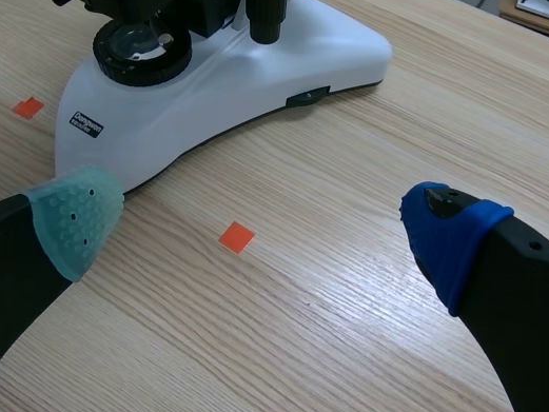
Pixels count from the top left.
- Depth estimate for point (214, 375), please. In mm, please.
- It's roughly 259 mm from the lens.
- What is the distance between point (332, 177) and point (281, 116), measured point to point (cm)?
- Best guess: 7.5 cm.
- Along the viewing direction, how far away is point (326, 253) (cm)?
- The camera is 30.2 cm from point (326, 253).
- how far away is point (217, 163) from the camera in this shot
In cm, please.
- About 33.5 cm from the camera.
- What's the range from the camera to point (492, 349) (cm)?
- 8.9 cm or so.
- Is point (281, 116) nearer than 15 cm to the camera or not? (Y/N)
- N
